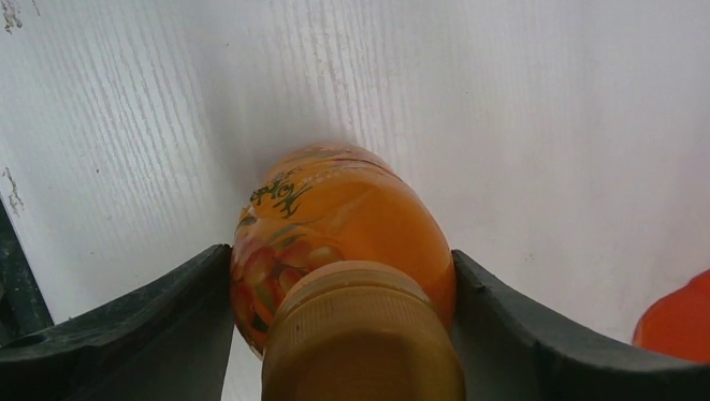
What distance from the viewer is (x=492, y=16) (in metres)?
0.213

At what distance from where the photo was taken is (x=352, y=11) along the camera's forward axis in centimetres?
20.0

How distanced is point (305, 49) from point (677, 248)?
0.793 feet

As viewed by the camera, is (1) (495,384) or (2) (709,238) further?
(2) (709,238)

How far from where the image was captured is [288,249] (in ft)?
0.385

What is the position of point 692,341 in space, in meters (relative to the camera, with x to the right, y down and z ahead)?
(0.182, 0.076, 0.248)

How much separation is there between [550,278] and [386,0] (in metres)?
0.170

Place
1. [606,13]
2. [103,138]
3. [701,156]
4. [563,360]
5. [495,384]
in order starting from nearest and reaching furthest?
[563,360] < [495,384] < [103,138] < [606,13] < [701,156]

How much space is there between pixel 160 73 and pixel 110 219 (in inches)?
2.62

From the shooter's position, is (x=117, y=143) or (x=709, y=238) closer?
(x=117, y=143)

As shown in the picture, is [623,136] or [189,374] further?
[623,136]

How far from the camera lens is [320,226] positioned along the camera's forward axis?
0.119 metres

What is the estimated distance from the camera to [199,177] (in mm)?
203

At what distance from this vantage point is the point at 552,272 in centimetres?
25.6

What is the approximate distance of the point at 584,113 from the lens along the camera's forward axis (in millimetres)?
236

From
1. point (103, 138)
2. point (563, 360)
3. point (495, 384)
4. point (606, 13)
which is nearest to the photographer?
point (563, 360)

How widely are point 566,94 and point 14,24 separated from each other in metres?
0.242

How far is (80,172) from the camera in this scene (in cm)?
19.3

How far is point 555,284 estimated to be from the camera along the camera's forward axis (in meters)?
0.259

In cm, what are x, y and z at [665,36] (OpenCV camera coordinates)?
(15.8, -8.3, 23.5)

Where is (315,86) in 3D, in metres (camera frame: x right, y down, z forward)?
(-0.017, -0.050, 0.204)

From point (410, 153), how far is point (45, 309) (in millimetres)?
179
